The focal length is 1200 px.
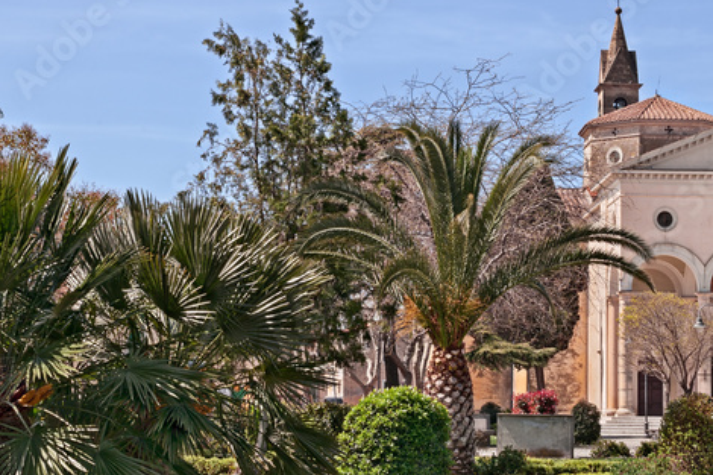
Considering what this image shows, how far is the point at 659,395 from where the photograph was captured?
53.2m

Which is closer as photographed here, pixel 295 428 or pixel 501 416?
pixel 295 428

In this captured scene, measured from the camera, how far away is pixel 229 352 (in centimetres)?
849

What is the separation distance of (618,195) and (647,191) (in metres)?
1.25

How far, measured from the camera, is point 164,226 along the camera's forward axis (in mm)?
8521

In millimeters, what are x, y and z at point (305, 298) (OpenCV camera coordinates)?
(-354, 434, 8668)

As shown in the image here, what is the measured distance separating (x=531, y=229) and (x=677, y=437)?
494 inches

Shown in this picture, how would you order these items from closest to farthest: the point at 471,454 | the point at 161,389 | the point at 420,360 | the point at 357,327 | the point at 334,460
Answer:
the point at 161,389
the point at 334,460
the point at 471,454
the point at 357,327
the point at 420,360

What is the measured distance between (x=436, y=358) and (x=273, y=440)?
10.2 meters

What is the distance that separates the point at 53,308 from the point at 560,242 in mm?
11980

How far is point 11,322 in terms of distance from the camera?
771 cm

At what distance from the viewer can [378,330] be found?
2844 cm

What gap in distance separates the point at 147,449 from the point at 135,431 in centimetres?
17

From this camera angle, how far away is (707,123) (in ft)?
197

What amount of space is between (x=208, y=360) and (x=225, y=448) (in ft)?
2.09

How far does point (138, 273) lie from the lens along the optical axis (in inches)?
327

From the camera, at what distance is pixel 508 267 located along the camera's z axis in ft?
61.0

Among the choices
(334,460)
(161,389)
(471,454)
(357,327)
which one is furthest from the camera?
(357,327)

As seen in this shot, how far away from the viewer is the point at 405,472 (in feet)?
49.0

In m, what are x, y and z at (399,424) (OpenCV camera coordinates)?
(0.54, 2.32, 14.95)

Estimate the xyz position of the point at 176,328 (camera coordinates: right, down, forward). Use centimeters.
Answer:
(-122, 63, 849)

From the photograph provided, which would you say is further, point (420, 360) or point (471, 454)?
point (420, 360)

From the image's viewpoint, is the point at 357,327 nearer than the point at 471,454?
No
